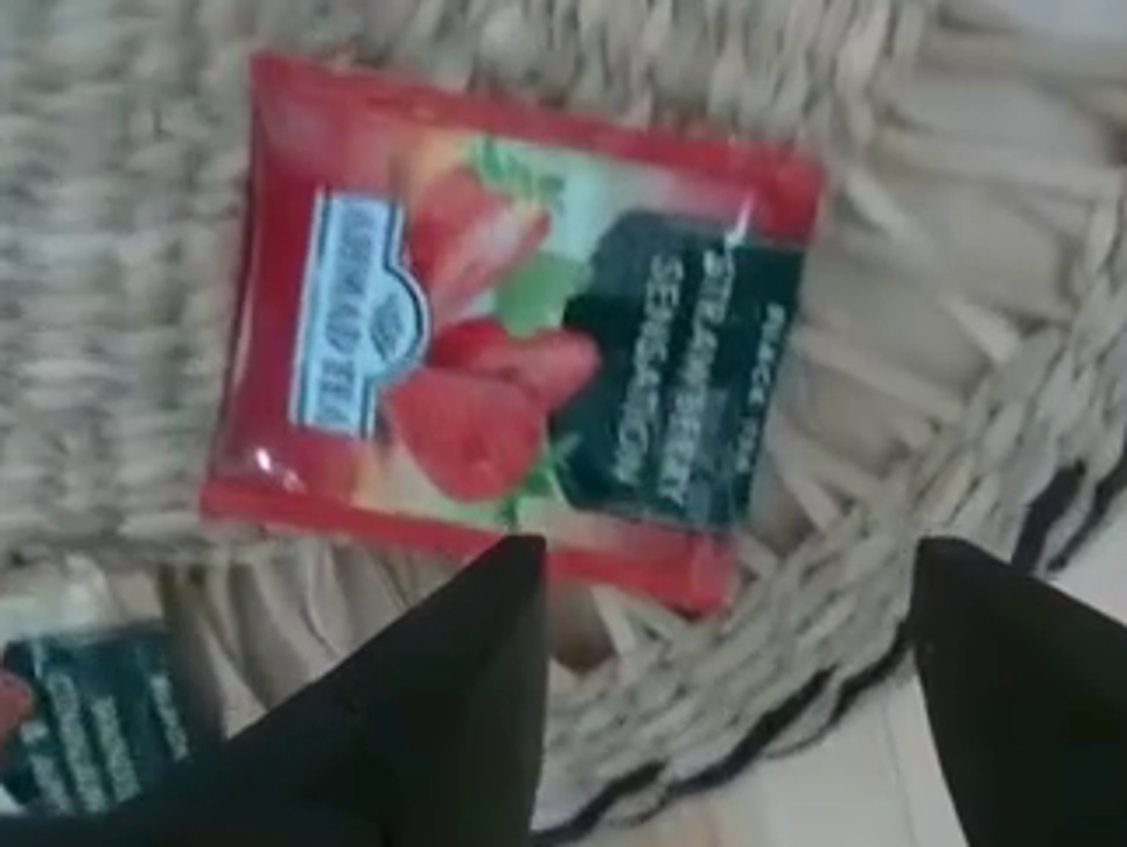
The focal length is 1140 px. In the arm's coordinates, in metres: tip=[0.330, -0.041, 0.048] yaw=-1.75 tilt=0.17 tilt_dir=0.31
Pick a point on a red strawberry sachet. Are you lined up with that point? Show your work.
Red strawberry sachet: at (523, 288)
Spot straight below the gripper: (730, 440)
Error right in the image ~ -0.028 m
Error up in the image ~ 0.020 m
Image right, in the arm's axes = (cos(yaw), sin(yaw)) = (cos(-1.75), sin(-1.75)) = (-0.178, -0.984)
Image up, in the arm's axes = (-sin(yaw), cos(yaw)) = (0.984, -0.178)
Move = error right * image right + error up * image up = -0.028 * (-0.178, -0.984) + 0.020 * (0.984, -0.178) = (0.025, 0.024) m
Target = tip + move = (0.330, -0.041) + (0.025, 0.024) = (0.355, -0.017) m
Length of the move = sqrt(0.025**2 + 0.024**2) = 0.035 m
Lined up (within 0.02 m)? 0.035 >= 0.02, so no
